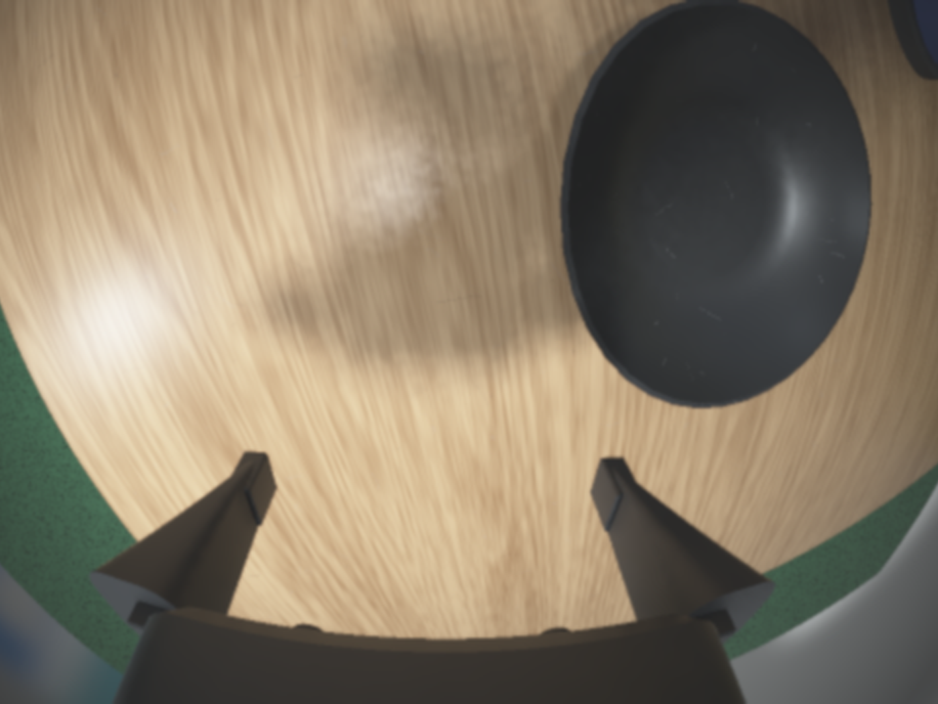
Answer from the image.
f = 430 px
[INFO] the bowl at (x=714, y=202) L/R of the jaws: right
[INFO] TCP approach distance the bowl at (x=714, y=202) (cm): 10.0
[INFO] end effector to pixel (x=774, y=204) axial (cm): 10.0
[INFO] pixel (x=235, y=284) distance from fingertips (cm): 14.1
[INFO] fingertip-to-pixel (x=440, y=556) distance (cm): 20.0
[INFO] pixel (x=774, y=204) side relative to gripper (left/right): right
